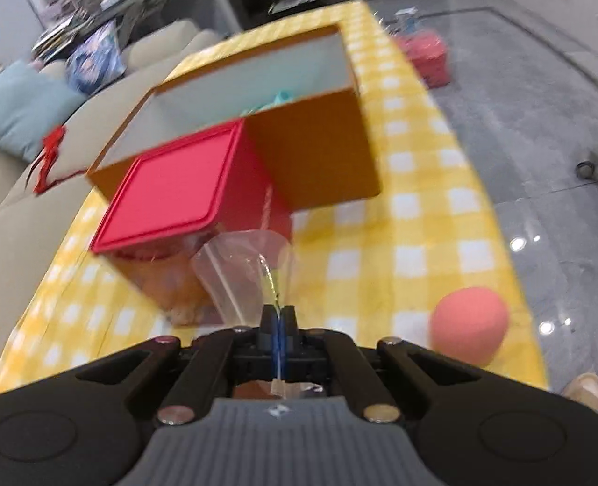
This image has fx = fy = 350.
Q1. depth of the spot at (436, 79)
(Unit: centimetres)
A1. 109.1 cm.

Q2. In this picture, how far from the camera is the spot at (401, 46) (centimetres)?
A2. It's roughly 105.9 cm from the lens.

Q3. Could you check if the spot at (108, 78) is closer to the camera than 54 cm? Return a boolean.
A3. False

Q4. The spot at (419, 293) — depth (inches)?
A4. Estimated at 9.9 in.

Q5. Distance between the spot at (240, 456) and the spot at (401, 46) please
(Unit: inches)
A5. 51.0 in

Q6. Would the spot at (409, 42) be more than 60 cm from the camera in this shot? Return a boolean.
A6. True

